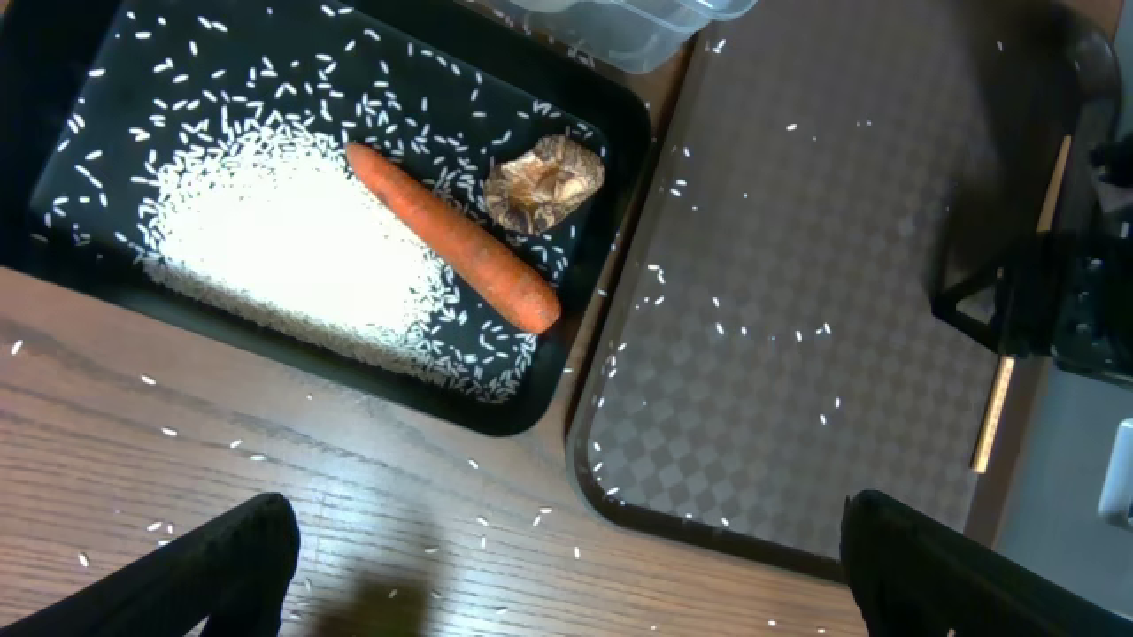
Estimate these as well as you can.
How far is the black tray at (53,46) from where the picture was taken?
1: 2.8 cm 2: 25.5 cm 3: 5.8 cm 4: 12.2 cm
2
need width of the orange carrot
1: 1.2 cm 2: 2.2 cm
2
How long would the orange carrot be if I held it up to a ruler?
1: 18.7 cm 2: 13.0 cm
2
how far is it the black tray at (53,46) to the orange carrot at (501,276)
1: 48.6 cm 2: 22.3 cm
2
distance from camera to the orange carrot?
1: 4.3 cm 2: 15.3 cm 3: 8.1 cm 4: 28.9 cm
4
